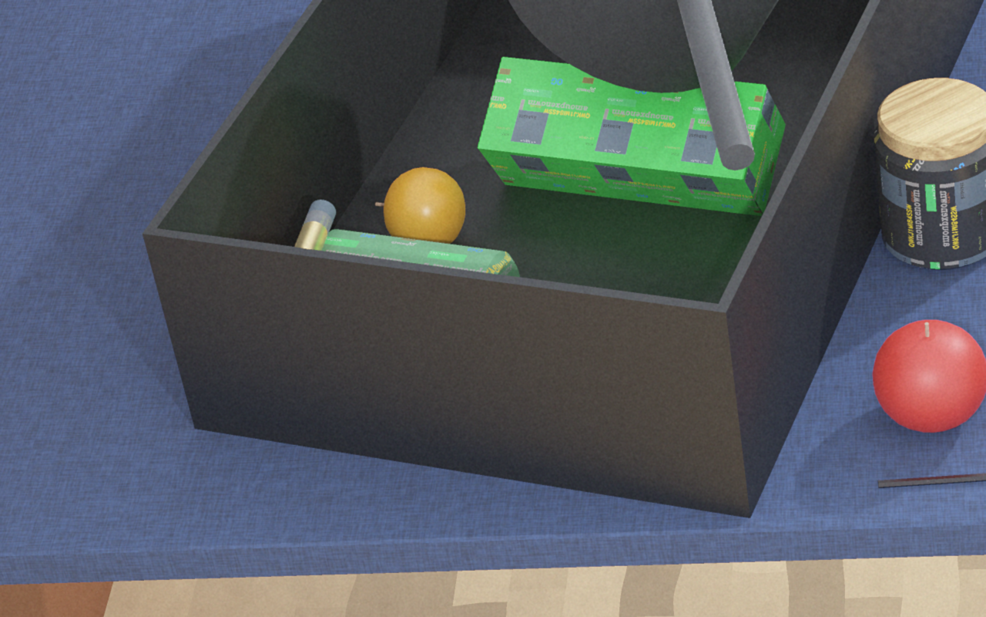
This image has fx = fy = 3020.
How far from the camera would you say the box @ column 623, row 139 is? No need to be exact. Reply in plain English.
Answer:
2.1 m or so.
Give me the difference in range between the spot at pixel column 962, row 609 and the jar @ column 933, row 173, the first being farther. No need to be exact. Reply in plain English.
Answer:
Around 0.8 m deeper.
I'm wondering how far the box @ column 623, row 139 is from the jar @ column 933, row 173. No need to be exact. Reply in plain English.
Answer:
Around 0.2 m.
Find the depth of the spot at pixel column 936, row 587. No need to be exact. Reply in plain English.
Answer:
It's roughly 2.9 m from the lens.
Depth ordering question: the spot at pixel column 856, row 11 in front of the spot at pixel column 903, row 483 relative to the camera? Yes or no?
Answer:
no
Measure how far the spot at pixel column 325, row 38 and the spot at pixel column 930, row 294 are from each other. No need to be exact. Reply in plain English.
Answer:
Somewhere around 0.5 m.
